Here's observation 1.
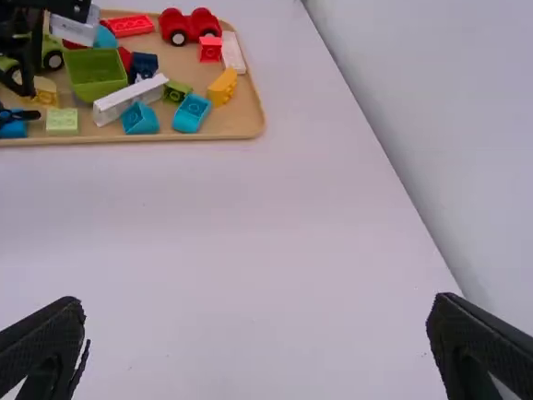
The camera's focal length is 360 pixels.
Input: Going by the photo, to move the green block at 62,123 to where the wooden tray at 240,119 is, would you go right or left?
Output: right
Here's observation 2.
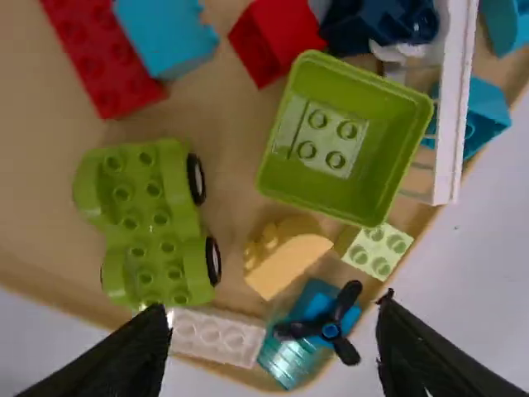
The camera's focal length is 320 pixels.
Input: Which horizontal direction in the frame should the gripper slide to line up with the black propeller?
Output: right
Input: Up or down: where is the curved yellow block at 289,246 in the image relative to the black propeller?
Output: up
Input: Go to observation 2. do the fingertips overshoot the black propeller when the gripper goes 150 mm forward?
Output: Yes
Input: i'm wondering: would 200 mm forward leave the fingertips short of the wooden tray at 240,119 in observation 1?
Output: Yes
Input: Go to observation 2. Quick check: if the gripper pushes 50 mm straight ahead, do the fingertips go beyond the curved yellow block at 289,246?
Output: No
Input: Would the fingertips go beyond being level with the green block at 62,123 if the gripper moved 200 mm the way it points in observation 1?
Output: No
